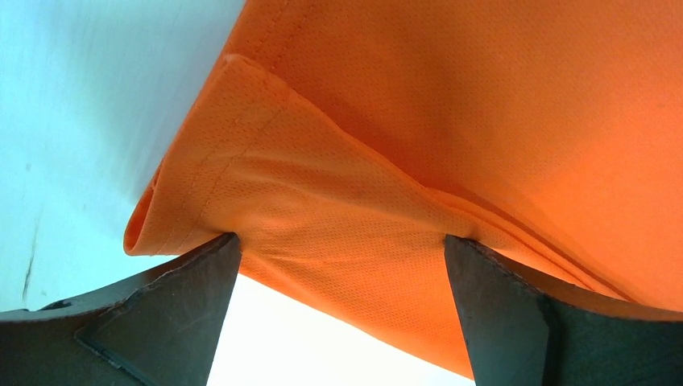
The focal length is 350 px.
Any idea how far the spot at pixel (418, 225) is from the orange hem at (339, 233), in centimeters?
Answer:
around 3.1 cm
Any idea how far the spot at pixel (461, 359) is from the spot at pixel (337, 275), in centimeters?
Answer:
around 9.1 cm
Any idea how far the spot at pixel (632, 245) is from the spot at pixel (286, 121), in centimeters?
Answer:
around 16.4 cm
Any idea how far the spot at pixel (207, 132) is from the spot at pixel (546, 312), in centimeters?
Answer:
around 10.4 cm
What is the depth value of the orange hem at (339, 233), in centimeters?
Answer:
around 14.1 cm
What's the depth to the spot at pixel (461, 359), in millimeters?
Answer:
around 188 mm
